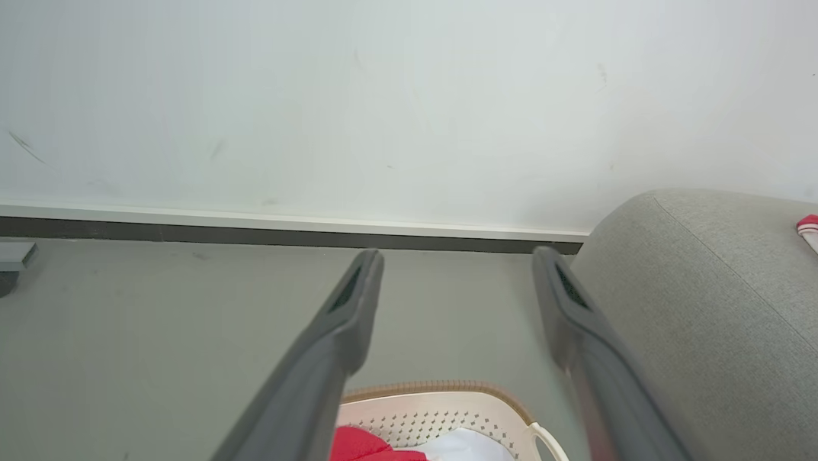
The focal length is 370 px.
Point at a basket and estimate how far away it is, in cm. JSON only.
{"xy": [409, 411], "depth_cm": 42.8}
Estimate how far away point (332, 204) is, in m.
0.71
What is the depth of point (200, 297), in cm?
59.8
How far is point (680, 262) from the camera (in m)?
0.49
